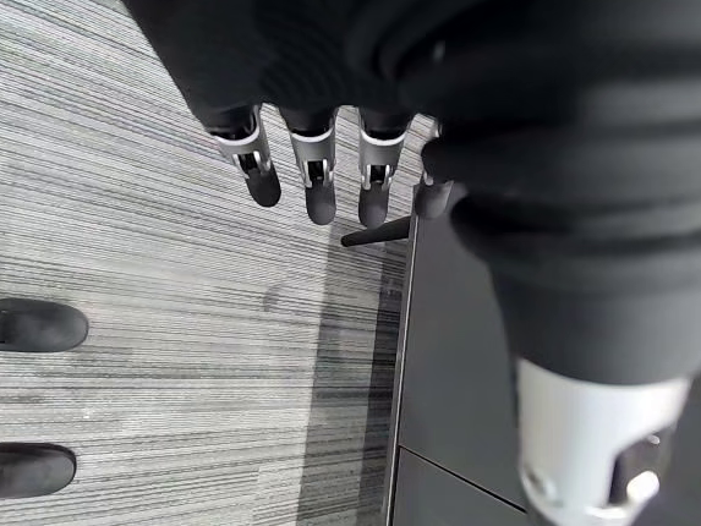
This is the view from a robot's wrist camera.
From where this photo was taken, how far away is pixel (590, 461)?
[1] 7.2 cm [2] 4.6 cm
1
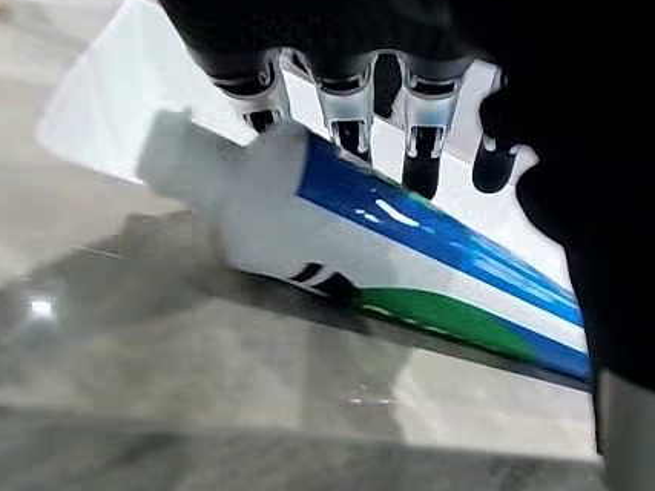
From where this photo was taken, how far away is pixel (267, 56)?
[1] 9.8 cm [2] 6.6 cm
1
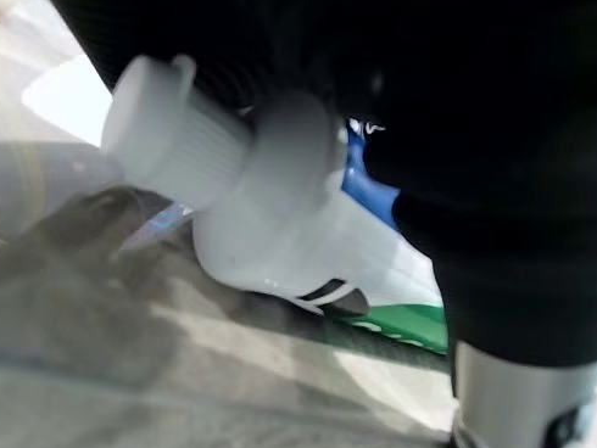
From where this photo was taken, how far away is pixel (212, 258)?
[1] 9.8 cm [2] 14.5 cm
1
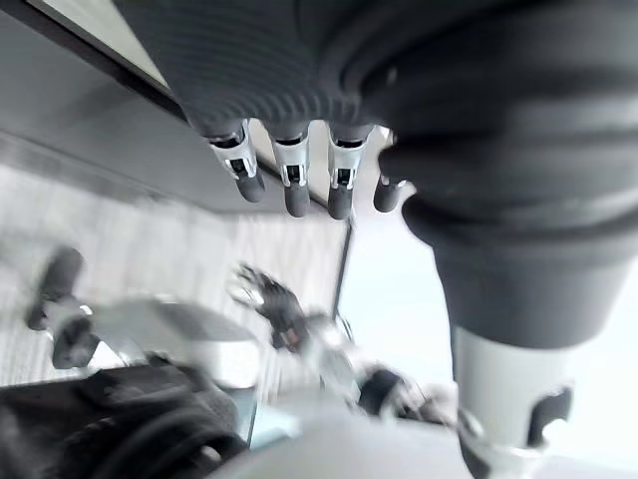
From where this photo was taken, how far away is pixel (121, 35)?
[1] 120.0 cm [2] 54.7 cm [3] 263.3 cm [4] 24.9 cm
4
